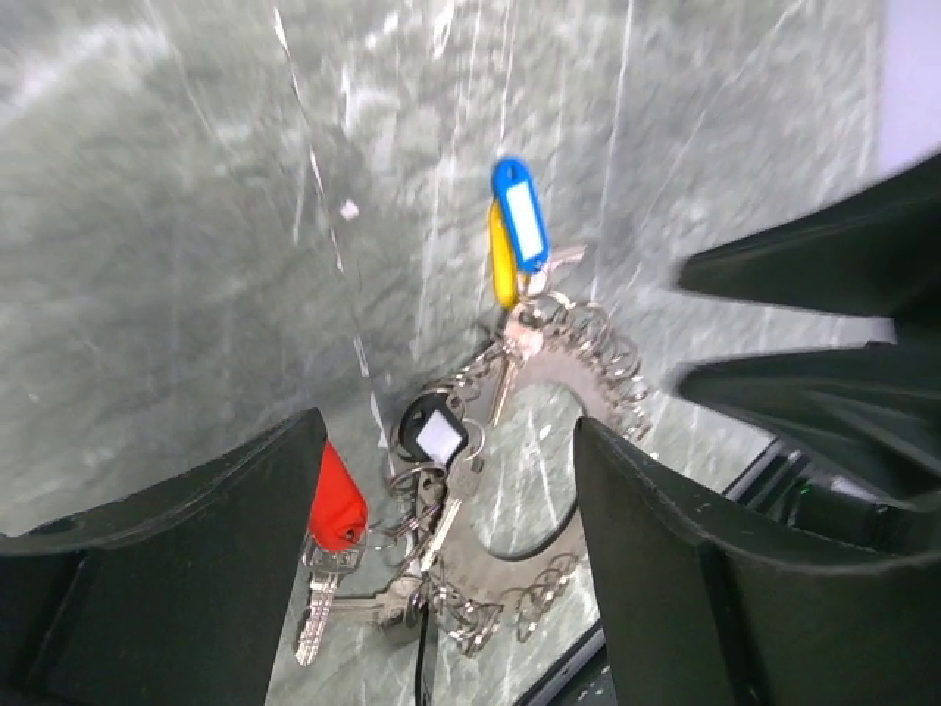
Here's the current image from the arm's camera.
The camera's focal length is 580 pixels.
Prompt: If this photo were printed on thin paper and viewed through the back against a light, would the silver key at (x=328, y=565) appear to the right or left of the blue tag at (x=515, y=187)?
Response: right

Prompt: To shift the view from the yellow tag at (x=502, y=253) toward the silver key at (x=328, y=565), should the camera pan right or left?
Response: left

Prompt: If a printer prints this photo starting from its bottom edge, which of the silver key at (x=328, y=565) or the yellow tag at (x=502, y=253) gets printed first?
Response: the silver key

